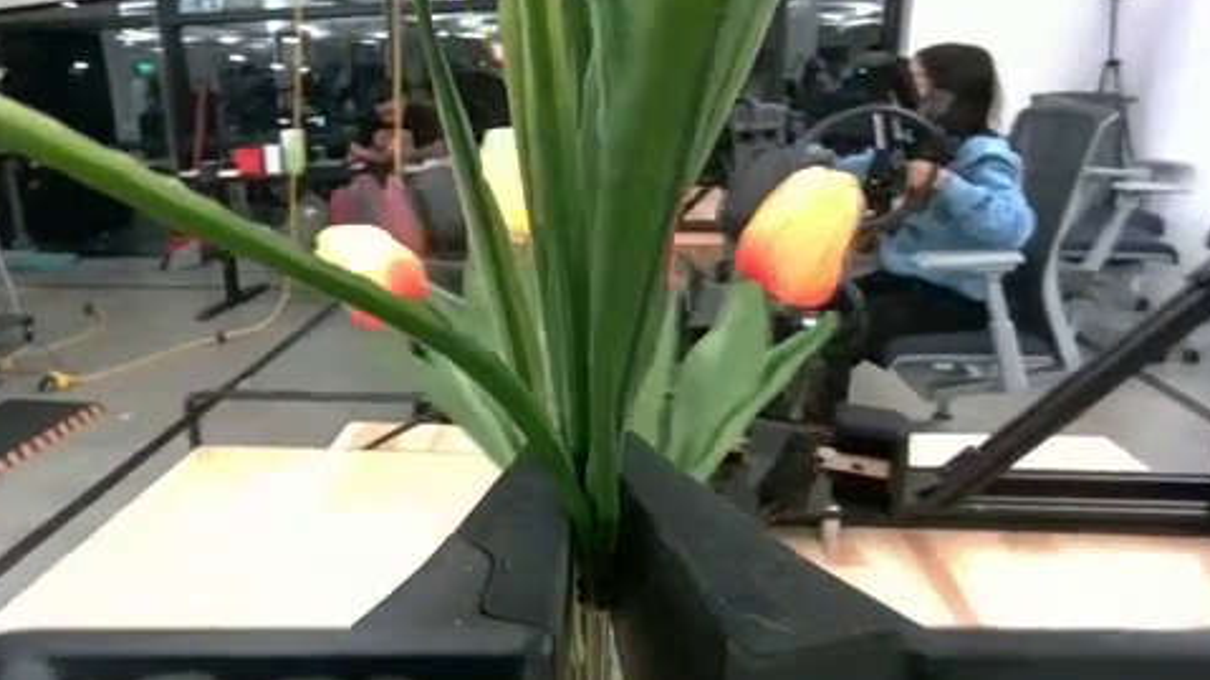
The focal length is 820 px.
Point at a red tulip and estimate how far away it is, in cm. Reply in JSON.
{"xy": [796, 241], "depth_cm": 27.5}
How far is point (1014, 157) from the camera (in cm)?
215.6
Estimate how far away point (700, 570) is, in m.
0.067
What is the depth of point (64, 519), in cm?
237.8
